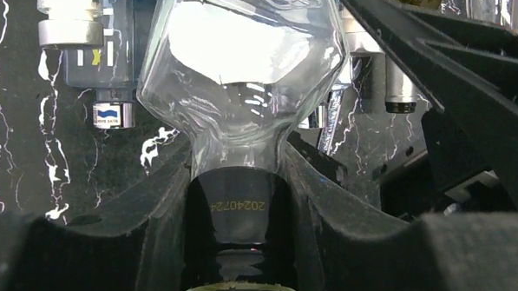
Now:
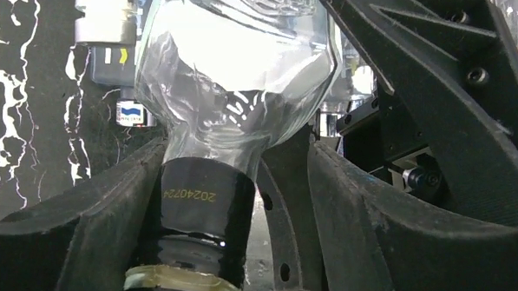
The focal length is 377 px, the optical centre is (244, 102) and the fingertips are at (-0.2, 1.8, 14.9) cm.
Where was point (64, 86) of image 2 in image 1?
[38, 87]
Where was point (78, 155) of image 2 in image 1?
[55, 156]
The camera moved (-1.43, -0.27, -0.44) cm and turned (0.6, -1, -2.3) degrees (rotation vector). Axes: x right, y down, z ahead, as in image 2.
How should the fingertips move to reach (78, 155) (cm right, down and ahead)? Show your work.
In image 1: (55, 156)
Lens distortion: small
Without the rotation = (55, 156) rotated by (-0.6, 1, 2.3) degrees = (61, 152)
Disparity in x = 61 - 78 = -17 px
Pixels from centre = 61 - 244 = -183 px
Depth = (focal length * move right - pixels from centre * move ahead) / disparity = (377 * (-1.43) - (-183) * (-0.44)) / (-17) = (-539.11 - 80.52) / (-17) = -619.63 / (-17) = 36.4 cm
Right of the camera = (x - centre x) * depth / focal length = (78 - 244) * 36.4 / 377 = -16.0 cm
Down from the camera = (y - centre y) * depth / focal length = (155 - 102) * 36.4 / 377 = 5.1 cm
Offset = (right, down, depth) - fingertips = (-16.0, 5.1, 36.4) - (-0.2, 1.8, 14.9) = (-15.8, 3.3, 21.5) cm
Would closing now pinch that exact spot? no
